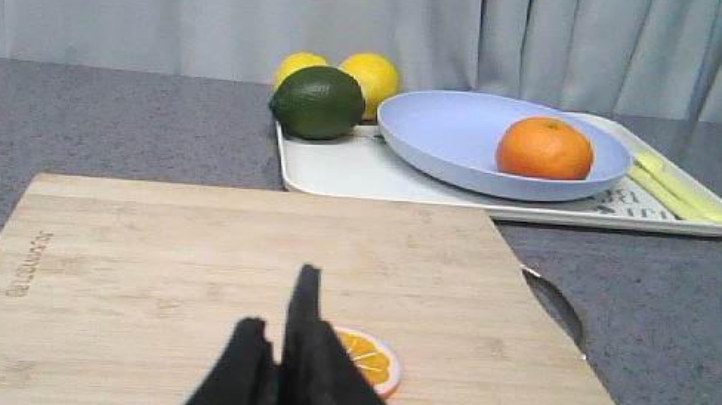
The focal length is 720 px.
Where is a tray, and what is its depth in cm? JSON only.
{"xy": [357, 166], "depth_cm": 63.8}
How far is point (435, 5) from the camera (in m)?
0.814
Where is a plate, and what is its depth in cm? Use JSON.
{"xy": [446, 135], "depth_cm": 73.1}
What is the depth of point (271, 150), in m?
0.652
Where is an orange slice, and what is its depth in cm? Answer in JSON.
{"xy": [380, 365], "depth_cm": 35.9}
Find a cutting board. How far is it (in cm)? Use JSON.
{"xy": [104, 302], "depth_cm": 38.8}
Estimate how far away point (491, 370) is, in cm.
37.3
